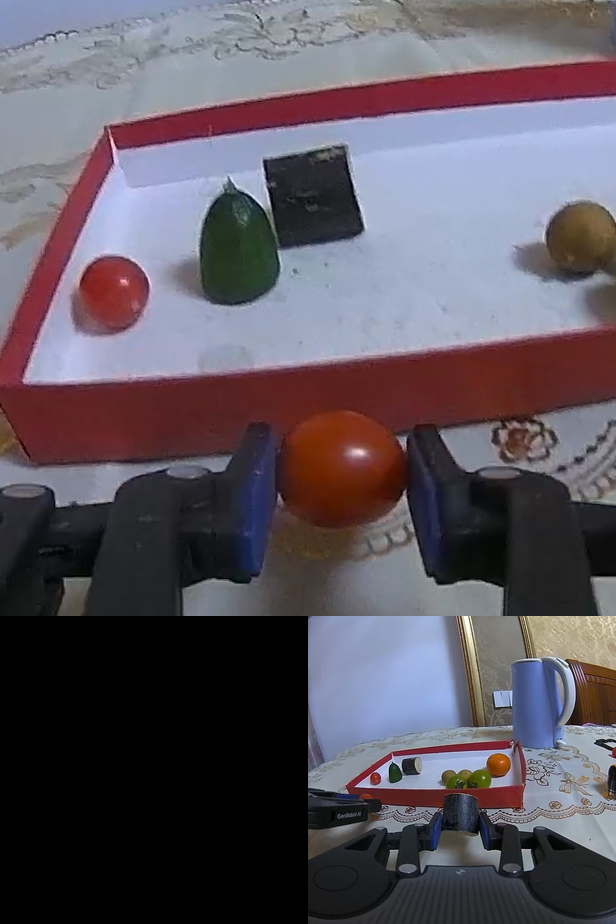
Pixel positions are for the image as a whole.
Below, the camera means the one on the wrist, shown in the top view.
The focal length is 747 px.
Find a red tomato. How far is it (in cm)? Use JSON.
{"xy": [342, 470], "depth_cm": 13.2}
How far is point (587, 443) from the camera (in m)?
0.200
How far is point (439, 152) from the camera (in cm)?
35.0
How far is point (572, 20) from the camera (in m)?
0.533
